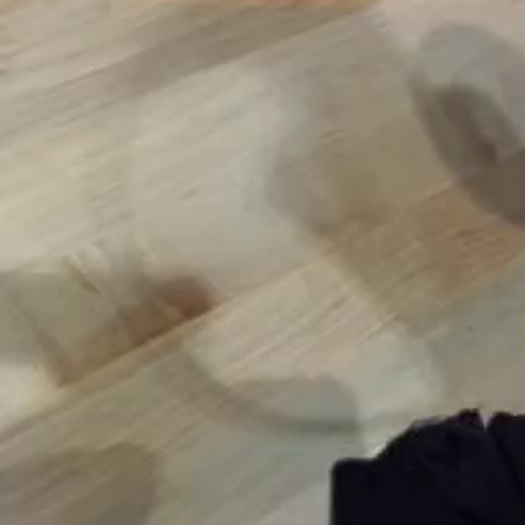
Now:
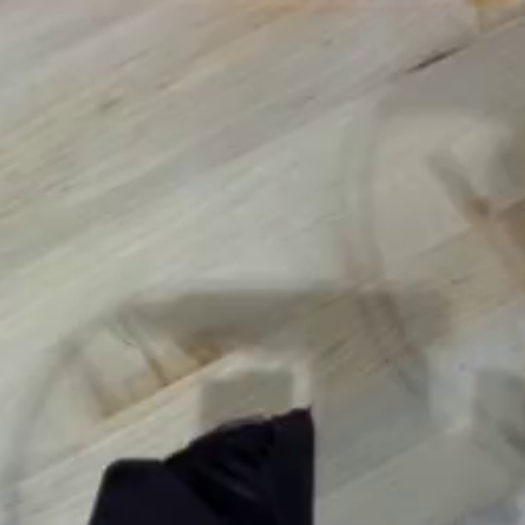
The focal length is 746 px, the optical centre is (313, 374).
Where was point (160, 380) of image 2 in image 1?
[134, 337]
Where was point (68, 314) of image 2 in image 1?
[6, 245]
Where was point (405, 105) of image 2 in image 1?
[413, 24]
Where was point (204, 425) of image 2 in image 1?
[189, 394]
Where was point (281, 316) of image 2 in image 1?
[281, 261]
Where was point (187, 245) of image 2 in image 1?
[166, 163]
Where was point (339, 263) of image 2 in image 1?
[345, 200]
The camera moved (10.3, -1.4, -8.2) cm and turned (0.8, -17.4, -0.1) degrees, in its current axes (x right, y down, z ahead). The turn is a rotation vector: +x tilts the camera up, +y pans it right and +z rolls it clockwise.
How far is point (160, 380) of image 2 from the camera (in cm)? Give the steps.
In image 1: (134, 337)
Lens distortion: small
Corrected for the turn = (134, 337) rotated by (-0.8, 17.4, 0.1) degrees = (364, 348)
Disparity in x = 364 − 160 = 204 px
Pixels from centre = 364 − 313 = 51 px
Depth = (focal length × move right − pixels from centre × move ahead) ÷ disparity = (746 × 10.3 − 51 × (-8.2)) ÷ 204 = (7683.8 − (-418.2)) ÷ 204 = 8102 ÷ 204 = 39.7 cm
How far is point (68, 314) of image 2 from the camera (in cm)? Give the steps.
In image 1: (6, 245)
Lens distortion: small
Corrected for the turn = (6, 245) rotated by (-0.8, 17.4, 0.1) degrees = (249, 264)
Disparity in x = 249 − 68 = 181 px
Pixels from centre = 249 − 313 = -64 px
Depth = (focal length × move right − pixels from centre × move ahead) ÷ disparity = (746 × 10.3 − (-64) × (-8.2)) ÷ 181 = (7683.8 − 524.8) ÷ 181 = 7159 ÷ 181 = 39.6 cm
